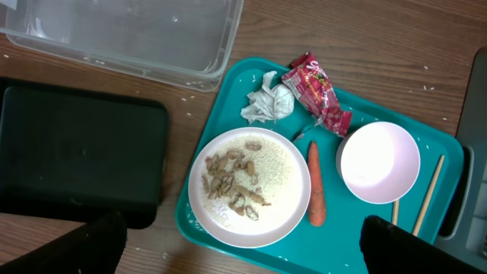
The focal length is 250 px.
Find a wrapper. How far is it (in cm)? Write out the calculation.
Pixel: (316, 94)
Opposite edges: (292, 62), (348, 129)
Size in the image = sqrt((348 - 292)^2 + (129 - 62)^2) = 87 px
Actual size: about 13.4 cm
Depth = focal length * actual size / size in the image = 250 * 13.4 / 87 = 38.5 cm
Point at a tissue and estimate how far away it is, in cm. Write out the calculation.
Pixel: (266, 103)
Opposite edges: (249, 122), (285, 86)
Size in the image = sqrt((285 - 249)^2 + (122 - 86)^2) = 51 px
Actual size: about 7.3 cm
Depth = focal length * actual size / size in the image = 250 * 7.3 / 51 = 35.8 cm
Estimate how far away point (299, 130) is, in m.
0.39
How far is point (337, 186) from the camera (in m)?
0.40
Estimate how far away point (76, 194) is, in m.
0.38
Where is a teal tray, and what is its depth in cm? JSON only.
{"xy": [350, 229], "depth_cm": 40.7}
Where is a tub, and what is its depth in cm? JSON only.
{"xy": [138, 38], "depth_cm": 37.5}
